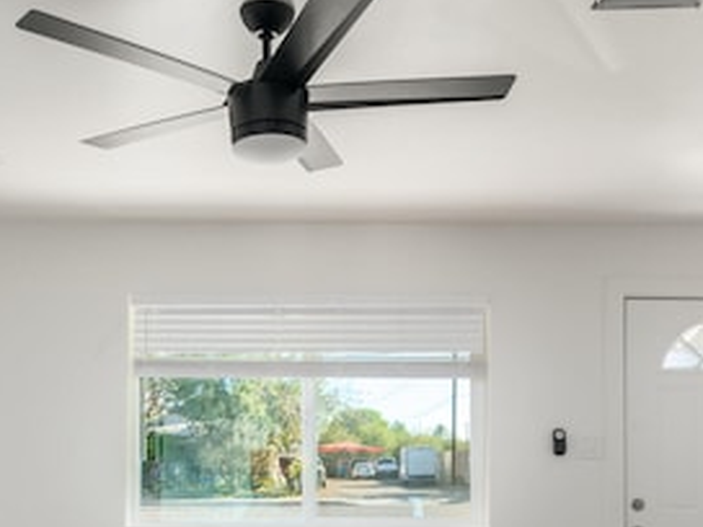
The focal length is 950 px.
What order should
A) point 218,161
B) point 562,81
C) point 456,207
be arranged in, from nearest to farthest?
point 562,81 < point 218,161 < point 456,207

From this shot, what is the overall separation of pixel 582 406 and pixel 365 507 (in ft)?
3.90

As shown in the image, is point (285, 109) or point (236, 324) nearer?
point (285, 109)

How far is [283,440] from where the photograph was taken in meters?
4.77

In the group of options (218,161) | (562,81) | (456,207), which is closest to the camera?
(562,81)

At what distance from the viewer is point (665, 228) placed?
4.82m

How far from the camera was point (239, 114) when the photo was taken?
224 centimetres

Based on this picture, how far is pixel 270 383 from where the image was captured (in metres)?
4.80

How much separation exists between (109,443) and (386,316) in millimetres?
1504

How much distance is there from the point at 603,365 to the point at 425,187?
141 cm

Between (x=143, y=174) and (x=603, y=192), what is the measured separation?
1.95m

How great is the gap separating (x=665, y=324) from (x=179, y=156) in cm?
259

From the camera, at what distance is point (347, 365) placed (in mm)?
4762

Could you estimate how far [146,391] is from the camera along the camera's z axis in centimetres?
477

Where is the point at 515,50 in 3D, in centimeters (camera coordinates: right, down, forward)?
(44, -57, 264)

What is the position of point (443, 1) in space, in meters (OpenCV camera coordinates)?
(0.21, -0.62, 2.32)

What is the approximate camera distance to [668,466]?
4690 mm

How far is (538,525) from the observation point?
4.63 meters

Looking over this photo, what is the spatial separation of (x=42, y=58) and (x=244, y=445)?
2.61 metres

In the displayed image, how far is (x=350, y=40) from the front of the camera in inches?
98.6

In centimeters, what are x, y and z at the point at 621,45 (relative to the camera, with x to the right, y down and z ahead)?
(71, -57, 261)

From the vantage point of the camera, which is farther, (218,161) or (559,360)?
(559,360)
